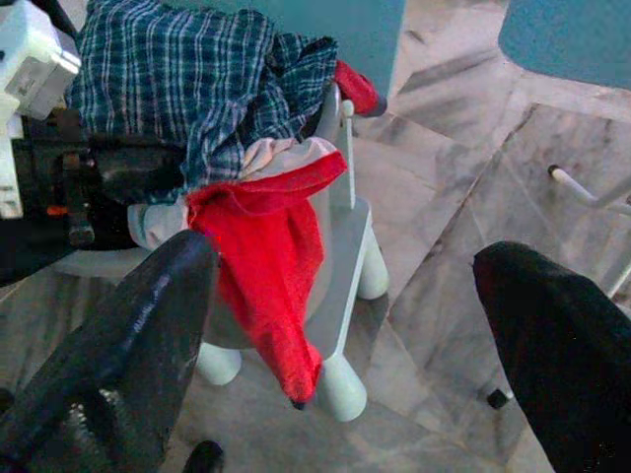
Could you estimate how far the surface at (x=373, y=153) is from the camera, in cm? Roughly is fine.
Estimated at 113 centimeters.
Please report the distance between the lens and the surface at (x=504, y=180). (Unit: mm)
The depth is 1011 millimeters.
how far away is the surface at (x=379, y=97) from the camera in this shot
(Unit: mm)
The camera is 427 millimeters from the surface at (x=379, y=97).
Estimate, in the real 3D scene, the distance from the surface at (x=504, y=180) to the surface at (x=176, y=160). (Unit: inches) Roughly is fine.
They're about 37 inches apart.
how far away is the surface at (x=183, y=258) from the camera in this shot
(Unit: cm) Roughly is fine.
It's 8 centimeters away.
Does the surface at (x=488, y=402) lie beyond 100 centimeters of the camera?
Nope.
